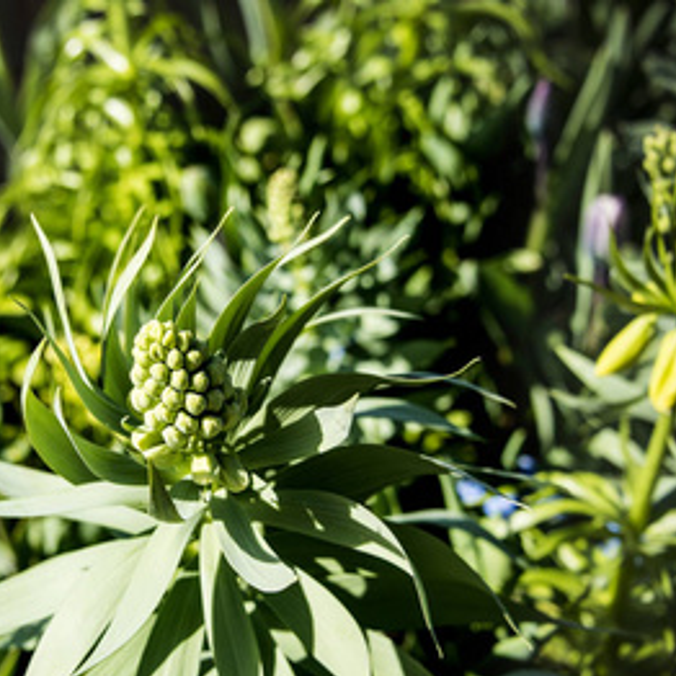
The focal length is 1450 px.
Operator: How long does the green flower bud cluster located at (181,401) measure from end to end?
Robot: 6.7 centimetres
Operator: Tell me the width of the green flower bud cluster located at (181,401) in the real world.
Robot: 4.3 centimetres
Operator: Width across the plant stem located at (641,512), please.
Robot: 1.1 centimetres
